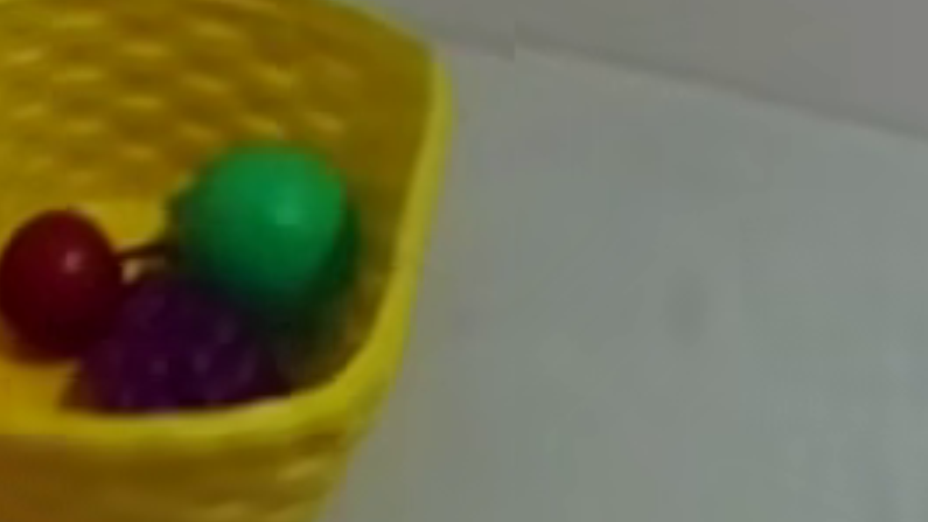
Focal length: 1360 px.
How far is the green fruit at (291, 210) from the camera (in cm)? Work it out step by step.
Physical size ≈ 5.7 cm
Edge pixels: (217, 284), (334, 168)
Size in pixels = √((334 - 217)² + (284 - 168)²) = 165 px
Depth = focal length · physical size / size in pixels = 1360 · 5.7 / 165 = 47.0 cm
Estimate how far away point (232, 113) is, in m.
0.483
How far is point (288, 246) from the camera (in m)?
0.443
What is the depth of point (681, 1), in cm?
64.2
